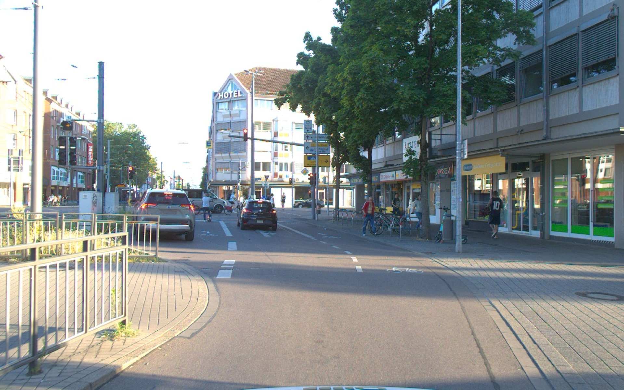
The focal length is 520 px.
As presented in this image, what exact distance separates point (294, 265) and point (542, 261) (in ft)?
20.3

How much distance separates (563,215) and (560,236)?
106cm

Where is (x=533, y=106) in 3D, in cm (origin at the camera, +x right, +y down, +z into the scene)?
(839, -314, 2032)

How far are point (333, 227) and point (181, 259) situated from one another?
51.6 ft

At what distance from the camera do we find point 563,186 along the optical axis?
19.4 meters

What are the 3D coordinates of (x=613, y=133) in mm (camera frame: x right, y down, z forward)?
(7881, -1486, 13937)

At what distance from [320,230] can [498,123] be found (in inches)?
374

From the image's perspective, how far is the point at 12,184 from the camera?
7120cm

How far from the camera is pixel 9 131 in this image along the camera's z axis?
7350 centimetres

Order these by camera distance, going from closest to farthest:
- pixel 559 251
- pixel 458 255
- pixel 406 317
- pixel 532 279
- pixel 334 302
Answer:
pixel 406 317 → pixel 334 302 → pixel 532 279 → pixel 458 255 → pixel 559 251

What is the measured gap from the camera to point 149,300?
23.4 feet

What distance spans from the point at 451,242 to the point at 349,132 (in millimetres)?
9333

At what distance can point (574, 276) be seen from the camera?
10.4 meters

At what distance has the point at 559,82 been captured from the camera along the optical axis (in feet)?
63.8

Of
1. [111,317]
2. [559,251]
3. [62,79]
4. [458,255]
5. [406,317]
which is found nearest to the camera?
[111,317]

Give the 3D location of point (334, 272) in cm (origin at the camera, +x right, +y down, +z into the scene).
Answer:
(34, 153, 1042)

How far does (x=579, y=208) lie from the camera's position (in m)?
19.5

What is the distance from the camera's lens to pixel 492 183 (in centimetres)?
2316

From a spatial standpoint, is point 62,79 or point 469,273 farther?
point 62,79

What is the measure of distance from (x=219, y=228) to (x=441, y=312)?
19.1m

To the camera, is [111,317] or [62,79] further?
[62,79]

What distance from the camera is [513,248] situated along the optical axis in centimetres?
1652

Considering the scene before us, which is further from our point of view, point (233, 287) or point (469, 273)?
point (469, 273)
